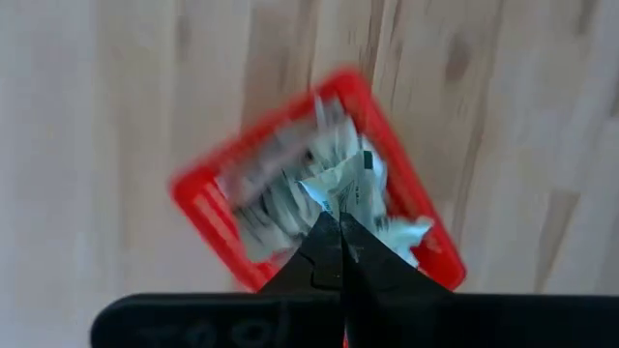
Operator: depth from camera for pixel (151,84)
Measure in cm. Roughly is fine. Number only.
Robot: 20
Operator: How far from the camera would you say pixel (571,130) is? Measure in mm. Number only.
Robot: 273
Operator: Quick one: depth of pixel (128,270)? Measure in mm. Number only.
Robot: 214
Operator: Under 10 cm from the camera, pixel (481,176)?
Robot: No.
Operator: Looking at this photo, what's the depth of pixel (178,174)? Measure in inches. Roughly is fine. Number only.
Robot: 8
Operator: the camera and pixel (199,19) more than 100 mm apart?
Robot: Yes.
